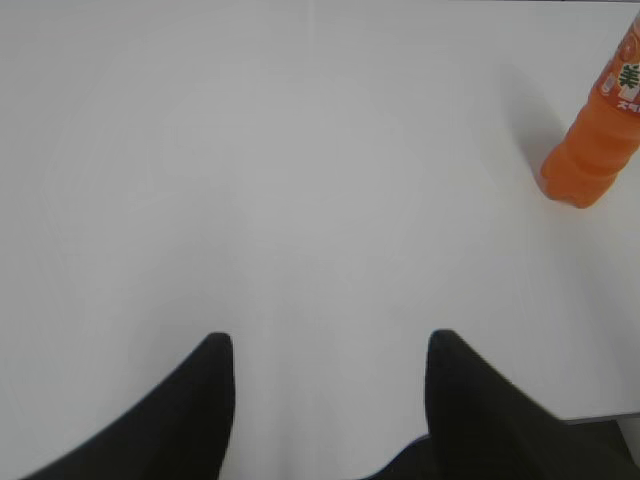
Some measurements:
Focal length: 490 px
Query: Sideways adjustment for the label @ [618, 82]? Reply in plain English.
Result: The sideways correction needed to align the end effector with the label @ [618, 82] is 21.1 cm right.
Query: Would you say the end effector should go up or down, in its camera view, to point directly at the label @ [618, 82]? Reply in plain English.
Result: To face the label @ [618, 82] head-on, the arm should shift in its camera frame up.
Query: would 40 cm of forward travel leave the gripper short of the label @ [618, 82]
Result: No.
